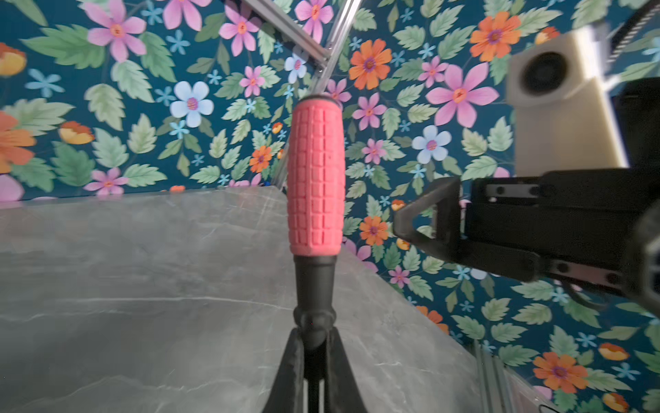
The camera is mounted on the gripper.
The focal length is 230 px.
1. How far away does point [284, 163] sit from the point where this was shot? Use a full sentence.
The distance from the camera to point [284, 163] is 0.79 m.
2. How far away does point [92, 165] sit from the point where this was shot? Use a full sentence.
The distance from the camera to point [92, 165] is 0.40 m.
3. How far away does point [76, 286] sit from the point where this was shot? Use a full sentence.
The distance from the camera to point [76, 286] is 0.28 m.
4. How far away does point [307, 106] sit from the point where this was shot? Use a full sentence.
The distance from the camera to point [307, 106] is 0.09 m.
